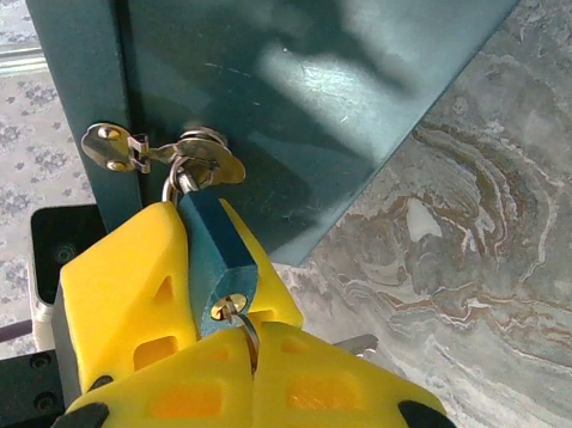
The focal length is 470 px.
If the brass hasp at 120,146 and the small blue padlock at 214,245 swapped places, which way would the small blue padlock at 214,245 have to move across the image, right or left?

left

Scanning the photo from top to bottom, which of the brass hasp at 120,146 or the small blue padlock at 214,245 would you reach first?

the brass hasp

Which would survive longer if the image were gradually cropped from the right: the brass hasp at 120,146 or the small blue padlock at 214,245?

the brass hasp

